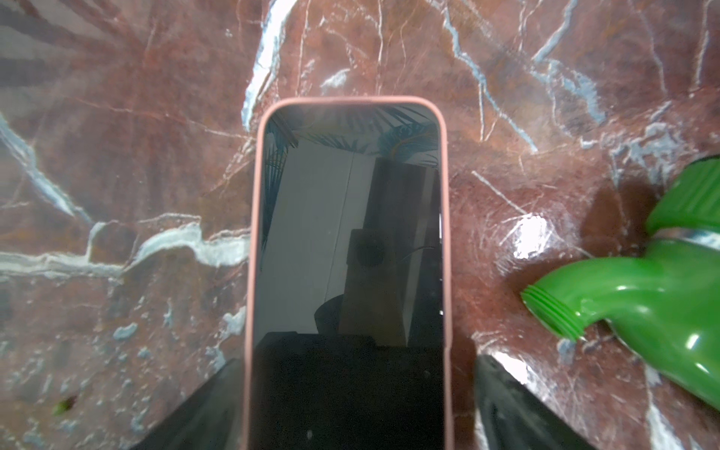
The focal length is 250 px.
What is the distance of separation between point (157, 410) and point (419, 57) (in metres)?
0.178

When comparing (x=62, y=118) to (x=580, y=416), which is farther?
(x=62, y=118)

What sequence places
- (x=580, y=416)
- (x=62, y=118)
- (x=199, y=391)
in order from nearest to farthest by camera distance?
1. (x=199, y=391)
2. (x=580, y=416)
3. (x=62, y=118)

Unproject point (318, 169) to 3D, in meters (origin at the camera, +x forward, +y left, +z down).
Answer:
(0.100, 0.016, -0.020)

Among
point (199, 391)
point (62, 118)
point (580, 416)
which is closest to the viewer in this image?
point (199, 391)

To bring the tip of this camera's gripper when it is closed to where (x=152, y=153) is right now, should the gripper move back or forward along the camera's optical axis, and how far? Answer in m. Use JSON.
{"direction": "forward", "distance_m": 0.018}

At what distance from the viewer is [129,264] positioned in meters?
0.108

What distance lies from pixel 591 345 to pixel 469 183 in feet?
0.245

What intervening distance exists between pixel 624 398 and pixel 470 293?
0.219ft

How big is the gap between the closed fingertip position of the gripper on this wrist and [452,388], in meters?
0.037

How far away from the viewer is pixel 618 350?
0.097 meters

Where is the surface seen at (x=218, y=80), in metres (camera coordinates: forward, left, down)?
(0.116, 0.065, -0.062)

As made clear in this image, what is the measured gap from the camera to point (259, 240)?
98 mm

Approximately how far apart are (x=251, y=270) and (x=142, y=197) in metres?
0.063

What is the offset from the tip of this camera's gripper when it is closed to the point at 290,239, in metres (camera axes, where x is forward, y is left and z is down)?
(0.003, 0.027, -0.045)

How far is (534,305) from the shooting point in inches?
3.50

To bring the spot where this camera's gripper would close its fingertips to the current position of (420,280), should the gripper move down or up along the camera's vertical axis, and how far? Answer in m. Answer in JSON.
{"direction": "up", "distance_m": 0.031}

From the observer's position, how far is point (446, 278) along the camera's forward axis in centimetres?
9.4

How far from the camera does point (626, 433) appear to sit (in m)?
0.094

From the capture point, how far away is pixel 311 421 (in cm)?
9.0

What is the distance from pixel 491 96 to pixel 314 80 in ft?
0.259

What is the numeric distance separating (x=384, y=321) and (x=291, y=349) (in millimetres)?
36

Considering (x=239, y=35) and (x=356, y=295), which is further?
(x=239, y=35)

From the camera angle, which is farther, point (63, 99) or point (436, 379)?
point (63, 99)

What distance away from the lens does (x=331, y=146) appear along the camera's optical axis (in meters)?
0.100

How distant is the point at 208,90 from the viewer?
0.381 feet

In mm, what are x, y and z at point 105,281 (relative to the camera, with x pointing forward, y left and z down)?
(108, 109, 23)
